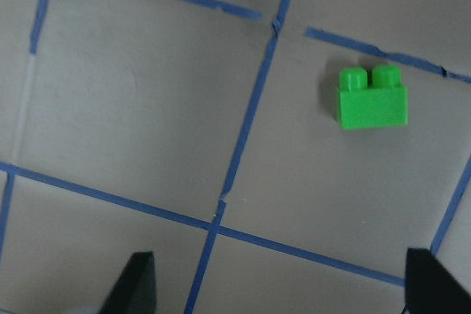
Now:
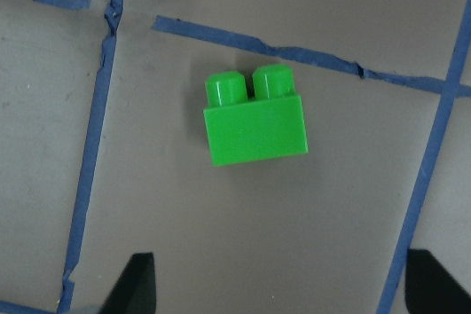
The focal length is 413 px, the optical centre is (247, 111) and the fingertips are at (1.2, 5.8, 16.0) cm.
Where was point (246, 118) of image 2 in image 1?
[368, 99]
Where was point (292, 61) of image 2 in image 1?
[397, 62]
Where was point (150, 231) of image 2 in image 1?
[284, 171]
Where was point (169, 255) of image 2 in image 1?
[295, 188]
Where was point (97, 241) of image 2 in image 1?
[246, 175]
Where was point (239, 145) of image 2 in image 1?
[361, 116]
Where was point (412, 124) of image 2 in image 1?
out of view
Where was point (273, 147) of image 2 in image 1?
[384, 119]
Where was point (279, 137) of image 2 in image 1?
[390, 113]
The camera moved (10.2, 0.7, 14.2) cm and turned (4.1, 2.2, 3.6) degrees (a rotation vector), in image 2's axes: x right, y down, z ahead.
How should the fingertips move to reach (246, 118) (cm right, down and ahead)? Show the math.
Same point in image 1: (368, 99)
Lens distortion: small
Corrected for the turn = (368, 99) rotated by (-4.1, -2.2, -3.6) degrees = (351, 122)
Parallax in x = 351 - 246 = 105 px
Pixels from centre = 351 - 247 = 104 px
Depth = (focal length · move right - pixels from centre · move ahead) / parallax = (413 · 10.2 - 104 · 14.2) / 105 = (4212.6 - 1476.8) / 105 = 2735.8 / 105 = 26.1 cm
Right of the camera = (x - centre x) · depth / focal length = (246 - 247) · 26.1 / 413 = -0.1 cm
Down from the camera = (y - centre y) · depth / focal length = (118 - 111) · 26.1 / 413 = 0.4 cm
From the fingertips = (right, down, depth) - fingertips = (-0.1, 0.4, 26.1) - (1.2, 5.8, 16.0) = (-1.3, -5.4, 10.1) cm
Would the fingertips close on that exact spot? no
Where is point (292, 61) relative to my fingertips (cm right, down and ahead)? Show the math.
Same point in image 1: (397, 62)
Lens distortion: small
Corrected for the turn = (397, 62) rotated by (-4.1, -2.2, -3.6) degrees = (376, 84)
Parallax in x = 376 - 292 = 84 px
Pixels from centre = 376 - 247 = 129 px
Depth = (focal length · move right - pixels from centre · move ahead) / parallax = (413 · 10.2 - 129 · 14.2) / 84 = (4212.6 - 1831.8) / 84 = 2380.8 / 84 = 28.3 cm
Right of the camera = (x - centre x) · depth / focal length = (292 - 247) · 28.3 / 413 = 3.1 cm
Down from the camera = (y - centre y) · depth / focal length = (61 - 111) · 28.3 / 413 = -3.4 cm
From the fingertips = (right, down, depth) - fingertips = (3.1, -3.4, 28.3) - (1.2, 5.8, 16.0) = (1.9, -9.2, 12.3) cm
Would the fingertips close on that exact spot? no
